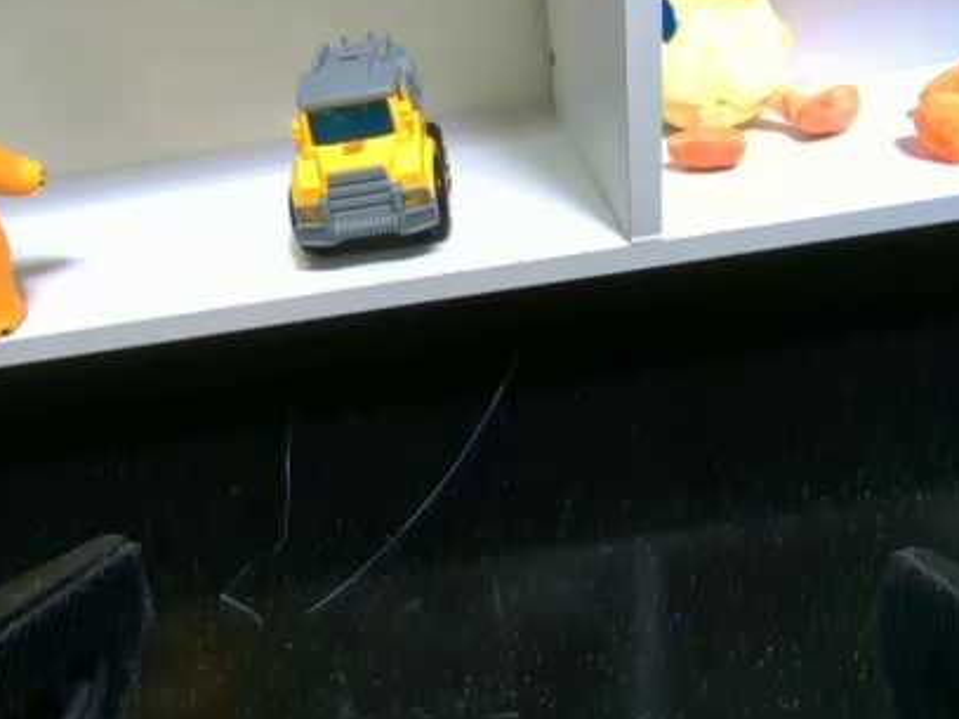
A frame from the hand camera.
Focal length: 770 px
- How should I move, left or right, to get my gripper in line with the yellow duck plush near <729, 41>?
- I'd say right.
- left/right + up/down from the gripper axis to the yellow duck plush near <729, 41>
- It's 10.0 centimeters right and 5.0 centimeters up.
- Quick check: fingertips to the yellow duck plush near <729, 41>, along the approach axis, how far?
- 30.7 centimeters forward.
